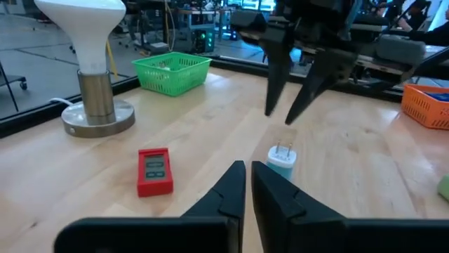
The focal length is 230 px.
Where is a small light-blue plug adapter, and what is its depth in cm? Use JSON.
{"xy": [282, 161], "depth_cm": 23.3}
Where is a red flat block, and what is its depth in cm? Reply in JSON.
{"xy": [155, 171], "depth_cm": 24.1}
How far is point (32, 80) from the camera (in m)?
2.58
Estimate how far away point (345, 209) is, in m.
0.23
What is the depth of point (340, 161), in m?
0.31
